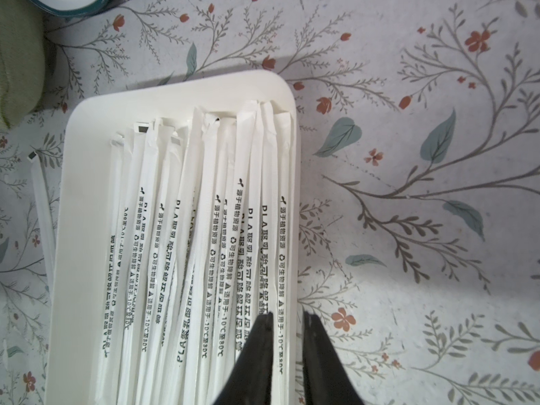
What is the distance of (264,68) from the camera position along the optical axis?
18.0cm

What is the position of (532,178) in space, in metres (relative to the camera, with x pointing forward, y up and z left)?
(0.118, 0.012, -0.148)

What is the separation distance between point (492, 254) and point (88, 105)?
294 mm

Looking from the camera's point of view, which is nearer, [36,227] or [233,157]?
[233,157]

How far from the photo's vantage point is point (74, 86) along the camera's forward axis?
0.848 feet

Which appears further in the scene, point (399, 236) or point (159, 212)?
point (159, 212)

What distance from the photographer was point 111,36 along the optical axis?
242 mm

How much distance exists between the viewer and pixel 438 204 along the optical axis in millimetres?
134

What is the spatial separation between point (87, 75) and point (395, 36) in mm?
294

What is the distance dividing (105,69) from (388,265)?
30.9cm

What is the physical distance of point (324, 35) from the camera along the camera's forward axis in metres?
0.164

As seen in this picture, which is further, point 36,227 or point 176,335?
point 36,227

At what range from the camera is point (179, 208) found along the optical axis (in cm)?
18.7

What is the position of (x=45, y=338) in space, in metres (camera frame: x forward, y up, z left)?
(0.255, -0.130, 0.230)

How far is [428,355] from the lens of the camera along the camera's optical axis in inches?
5.21

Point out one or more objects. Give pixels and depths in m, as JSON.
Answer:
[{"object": "tray", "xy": [75, 211], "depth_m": 0.197}]

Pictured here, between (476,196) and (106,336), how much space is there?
0.294 meters

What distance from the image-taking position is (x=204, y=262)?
0.176 metres
